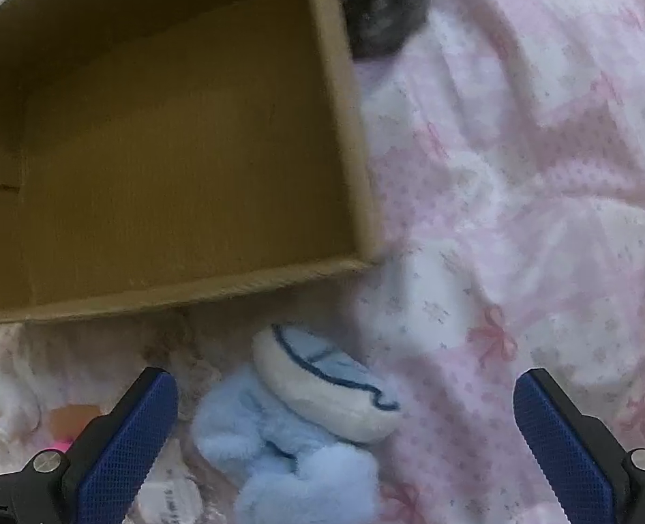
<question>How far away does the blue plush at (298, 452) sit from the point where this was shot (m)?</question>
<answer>0.15 m.</answer>
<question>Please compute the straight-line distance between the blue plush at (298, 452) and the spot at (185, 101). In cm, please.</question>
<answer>21 cm.</answer>
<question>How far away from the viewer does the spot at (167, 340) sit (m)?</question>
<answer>0.21 m.</answer>
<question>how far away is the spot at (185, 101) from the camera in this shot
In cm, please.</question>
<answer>24 cm.</answer>
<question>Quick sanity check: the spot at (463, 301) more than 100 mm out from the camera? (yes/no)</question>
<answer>Yes.</answer>
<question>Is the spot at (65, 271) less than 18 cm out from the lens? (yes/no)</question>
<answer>No.</answer>
